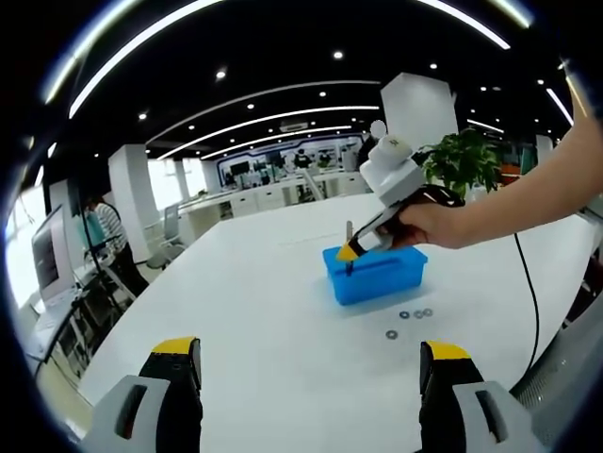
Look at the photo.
At what distance from the camera does the container located at <377, 277> appear? Don't use digits.

Two hundred ninety-four millimetres

Could you tell me how far apart the washers located at <416, 314> and the spot at pixel <272, 235> really are? Don't use digits.

Five hundred fifty-seven millimetres

What's the camera depth reading for the spot at pixel <272, 235>? Don't use digits.

Seven hundred five millimetres

Estimate the camera's range to the washers located at <416, 314>. Don't use digits.

Two hundred fifty-eight millimetres

